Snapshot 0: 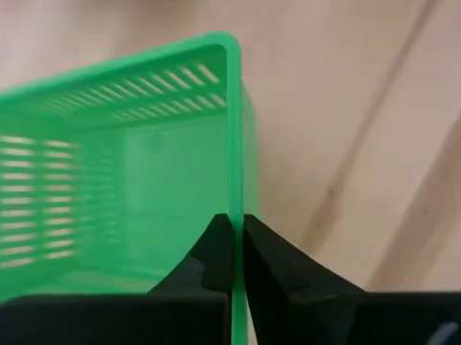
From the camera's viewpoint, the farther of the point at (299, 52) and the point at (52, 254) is the point at (299, 52).
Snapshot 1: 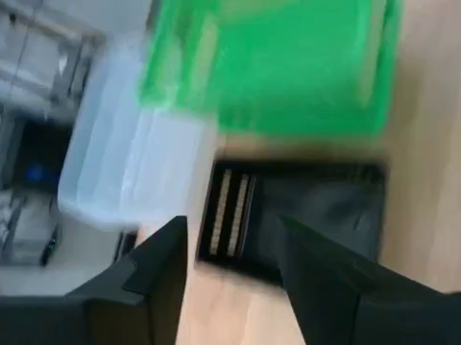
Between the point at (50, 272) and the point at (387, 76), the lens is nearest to the point at (387, 76).
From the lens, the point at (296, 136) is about 26.9 cm away.
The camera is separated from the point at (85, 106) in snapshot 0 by 15.7 cm.
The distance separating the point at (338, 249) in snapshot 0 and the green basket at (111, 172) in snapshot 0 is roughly 15.1 cm.
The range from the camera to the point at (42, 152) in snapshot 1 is 205.9 cm.
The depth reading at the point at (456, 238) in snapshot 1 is 23.0 cm.
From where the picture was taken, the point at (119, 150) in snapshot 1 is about 40.7 cm away.
